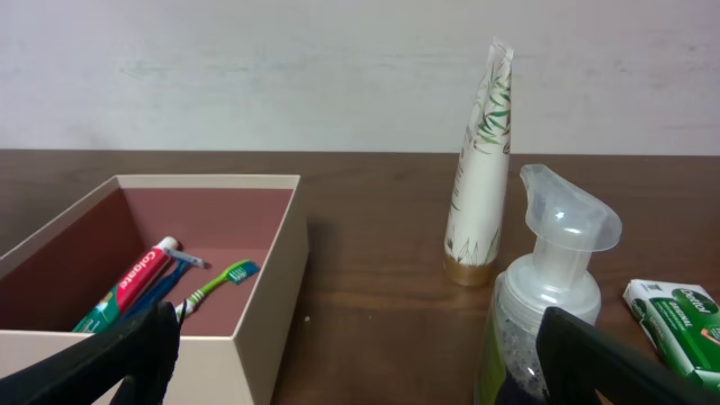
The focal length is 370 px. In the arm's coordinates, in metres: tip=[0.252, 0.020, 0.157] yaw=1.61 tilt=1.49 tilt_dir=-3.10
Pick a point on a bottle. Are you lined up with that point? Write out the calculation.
Bottle: at (546, 280)
Going straight down, the gripper lands: below the picture
Gap right in the picture ≈ 0.081 m
Gap up in the picture ≈ 0.058 m
Picture right, in the arm's axes = (cos(yaw), sin(yaw)) = (cos(1.61), sin(1.61)) = (-0.039, 0.999)
Picture up, in the arm's axes = (-sin(yaw), cos(yaw)) = (-0.999, -0.039)
Move = gap right * picture right + gap up * picture up = 0.081 * (-0.039, 0.999) + 0.058 * (-0.999, -0.039) = (-0.061, 0.079) m
Goal = tip + move = (0.252, 0.020) + (-0.061, 0.079) = (0.191, 0.099) m
Length of the move = sqrt((-0.061)^2 + 0.079^2) = 0.100 m
Lined up (within 0.02 m)? 0.100 >= 0.02, so no
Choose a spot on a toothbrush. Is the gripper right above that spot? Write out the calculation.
Toothbrush: at (243, 269)
Going straight down, the gripper lands: below the picture
Gap right in the picture ≈ -0.124 m
Gap up in the picture ≈ 0.214 m
Picture right, in the arm's axes = (cos(yaw), sin(yaw)) = (cos(1.61), sin(1.61)) = (-0.039, 0.999)
Picture up, in the arm's axes = (-sin(yaw), cos(yaw)) = (-0.999, -0.039)
Move = gap right * picture right + gap up * picture up = -0.124 * (-0.039, 0.999) + 0.214 * (-0.999, -0.039) = (-0.209, -0.132) m
Goal = tip + move = (0.252, 0.020) + (-0.209, -0.132) = (0.043, -0.112) m
Length of the move = sqrt((-0.209)^2 + (-0.132)^2) = 0.247 m
Lined up (within 0.02 m)? 0.247 >= 0.02, so no
